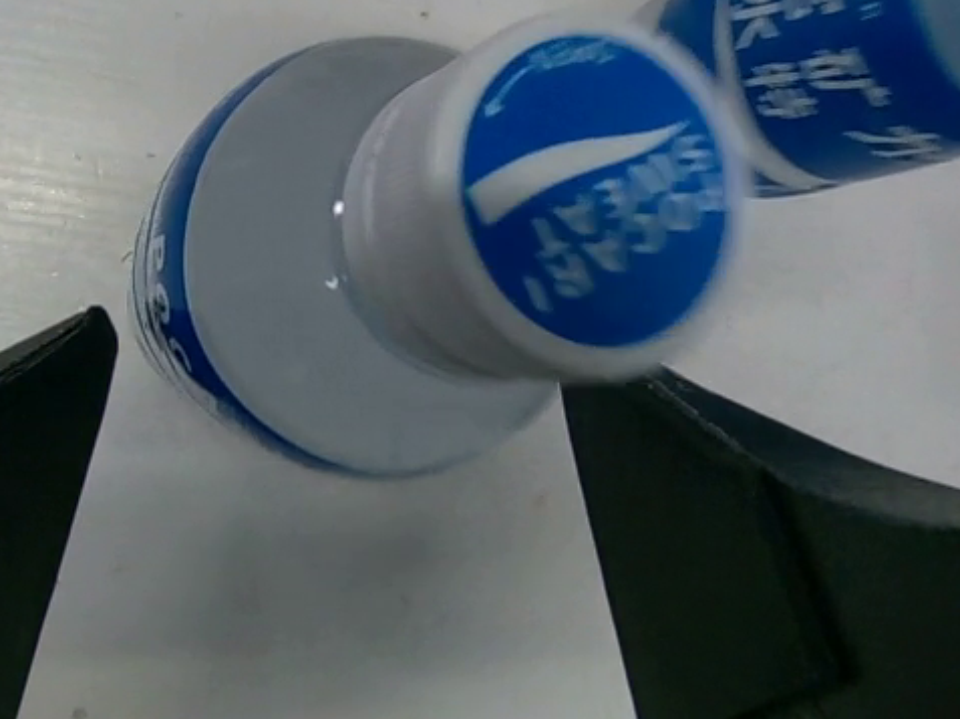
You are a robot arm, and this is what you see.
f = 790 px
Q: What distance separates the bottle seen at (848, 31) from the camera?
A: 15 cm
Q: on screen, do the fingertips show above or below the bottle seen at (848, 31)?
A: below
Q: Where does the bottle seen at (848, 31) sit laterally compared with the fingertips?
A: right: 10 cm
